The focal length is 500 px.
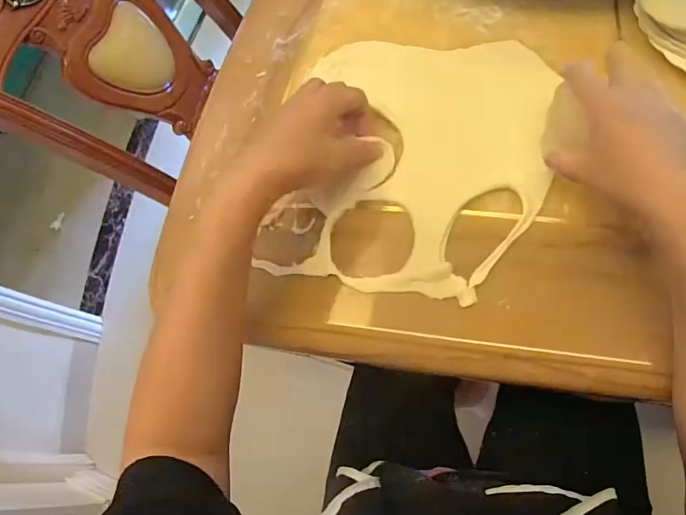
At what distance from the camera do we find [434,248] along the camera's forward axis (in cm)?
37.3

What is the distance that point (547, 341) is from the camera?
32.9 cm

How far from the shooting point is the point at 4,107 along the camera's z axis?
21.29 inches

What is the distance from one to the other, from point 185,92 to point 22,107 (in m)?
0.323

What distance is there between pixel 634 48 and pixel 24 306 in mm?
1432

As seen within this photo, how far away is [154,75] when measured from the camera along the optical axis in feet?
2.531

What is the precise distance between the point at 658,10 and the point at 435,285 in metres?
0.315

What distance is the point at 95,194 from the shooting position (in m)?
1.778

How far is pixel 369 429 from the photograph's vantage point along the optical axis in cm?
63.8

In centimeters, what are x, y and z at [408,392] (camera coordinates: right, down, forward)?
(9.0, 18.5, 66.1)

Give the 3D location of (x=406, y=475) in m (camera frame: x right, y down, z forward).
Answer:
(0.042, 0.150, 0.316)

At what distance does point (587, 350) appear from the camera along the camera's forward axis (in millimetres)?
318

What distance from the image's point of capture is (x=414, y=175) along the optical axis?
40.1 centimetres

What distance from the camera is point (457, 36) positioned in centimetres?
44.0

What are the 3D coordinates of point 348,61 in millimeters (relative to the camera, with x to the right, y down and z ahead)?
(2, -199, 473)
